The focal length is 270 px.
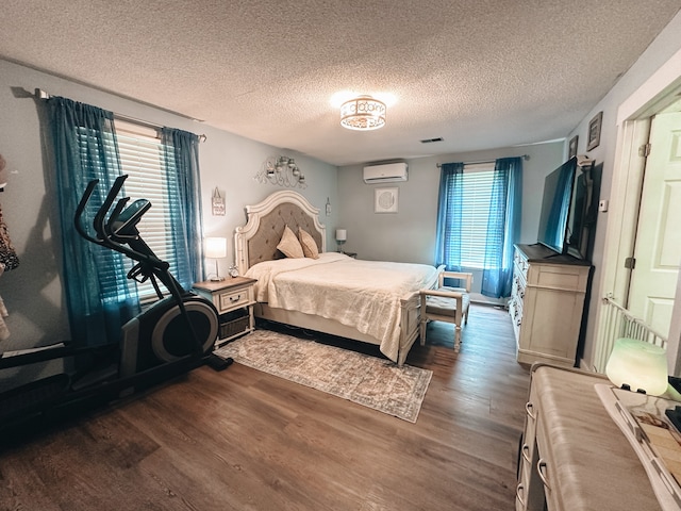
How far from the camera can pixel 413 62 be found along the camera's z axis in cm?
185

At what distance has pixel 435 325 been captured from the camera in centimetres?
360

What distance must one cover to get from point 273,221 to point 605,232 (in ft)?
11.9

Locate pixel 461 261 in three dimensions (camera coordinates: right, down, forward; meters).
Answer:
(2.07, 0.10, 4.57)

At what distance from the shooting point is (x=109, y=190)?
232cm

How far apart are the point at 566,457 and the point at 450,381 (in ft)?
5.90

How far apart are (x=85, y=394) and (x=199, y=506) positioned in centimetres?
119

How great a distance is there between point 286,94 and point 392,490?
289 cm

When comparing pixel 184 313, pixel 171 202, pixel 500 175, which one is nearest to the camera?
pixel 184 313

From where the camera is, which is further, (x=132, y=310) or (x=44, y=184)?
(x=132, y=310)

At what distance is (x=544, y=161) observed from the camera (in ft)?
12.8

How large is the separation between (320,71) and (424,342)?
107 inches

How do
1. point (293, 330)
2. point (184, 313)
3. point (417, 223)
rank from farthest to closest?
point (417, 223), point (293, 330), point (184, 313)

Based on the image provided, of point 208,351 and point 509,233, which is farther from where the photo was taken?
point 509,233

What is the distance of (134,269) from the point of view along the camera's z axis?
2268mm

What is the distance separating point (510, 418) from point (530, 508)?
3.64ft

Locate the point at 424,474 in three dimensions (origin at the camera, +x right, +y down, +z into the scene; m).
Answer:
(0.46, 1.20, 1.47)

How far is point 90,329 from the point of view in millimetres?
2266

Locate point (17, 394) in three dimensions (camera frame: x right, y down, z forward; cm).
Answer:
(-231, 99, 191)

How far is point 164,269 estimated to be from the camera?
2195mm

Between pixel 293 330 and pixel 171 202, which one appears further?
pixel 293 330

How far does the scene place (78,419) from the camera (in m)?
1.84

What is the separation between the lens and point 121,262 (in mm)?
2455
